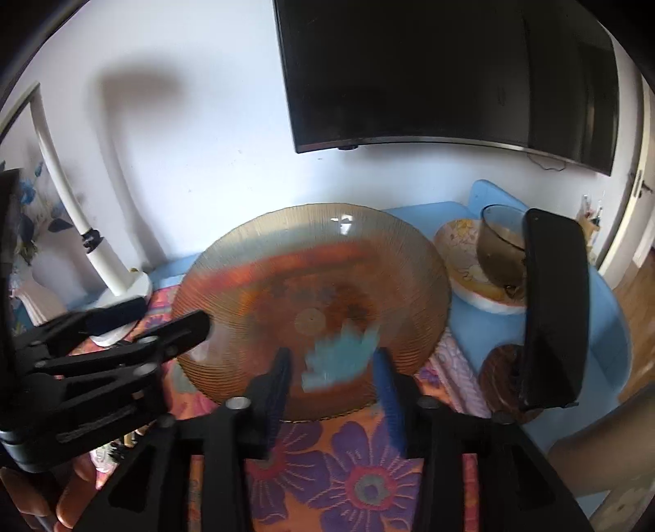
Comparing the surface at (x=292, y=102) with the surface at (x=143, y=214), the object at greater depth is the surface at (x=143, y=214).
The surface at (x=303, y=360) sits 9 in from the camera.
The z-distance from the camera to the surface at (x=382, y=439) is 7 in.
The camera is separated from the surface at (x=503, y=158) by 15 in.
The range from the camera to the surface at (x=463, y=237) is 14 in.
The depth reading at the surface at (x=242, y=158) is 13 in.
